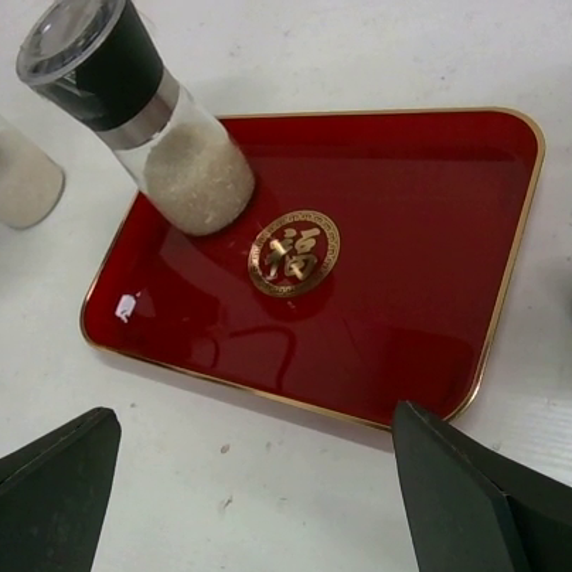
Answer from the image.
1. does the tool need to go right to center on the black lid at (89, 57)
nope
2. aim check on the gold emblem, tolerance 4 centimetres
nope
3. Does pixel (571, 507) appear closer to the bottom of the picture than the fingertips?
Yep.
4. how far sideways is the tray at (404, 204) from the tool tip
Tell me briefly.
7.5 centimetres to the right, roughly.
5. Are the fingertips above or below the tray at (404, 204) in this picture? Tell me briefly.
In the picture, the fingertips are below the tray at (404, 204).
